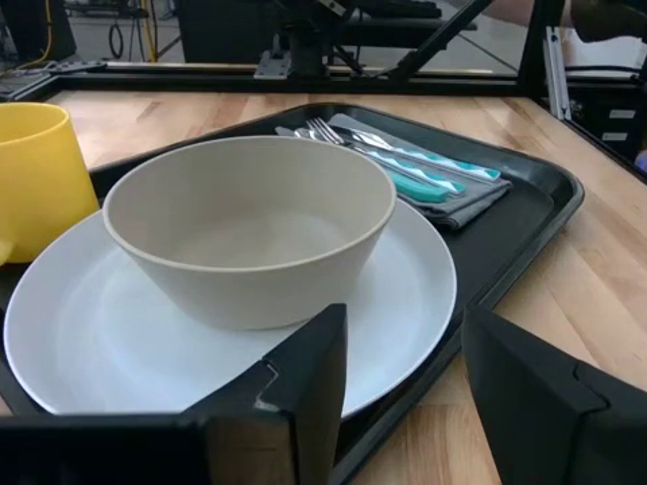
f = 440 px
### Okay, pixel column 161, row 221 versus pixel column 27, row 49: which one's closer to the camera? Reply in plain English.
Comparing pixel column 161, row 221 with pixel column 27, row 49, the nearer to the camera is pixel column 161, row 221.

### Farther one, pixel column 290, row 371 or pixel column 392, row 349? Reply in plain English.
Comparing pixel column 290, row 371 with pixel column 392, row 349, the object at greater depth is pixel column 392, row 349.

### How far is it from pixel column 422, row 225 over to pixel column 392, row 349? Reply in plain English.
Measured point to point, pixel column 422, row 225 and pixel column 392, row 349 are 11.0cm apart.

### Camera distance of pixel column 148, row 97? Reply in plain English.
The z-distance from the camera to pixel column 148, row 97 is 66.7cm.

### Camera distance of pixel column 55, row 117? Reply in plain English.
Pixel column 55, row 117 has a depth from the camera of 32.8cm.

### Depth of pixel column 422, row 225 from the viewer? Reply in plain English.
The range from the camera to pixel column 422, row 225 is 31.9cm.

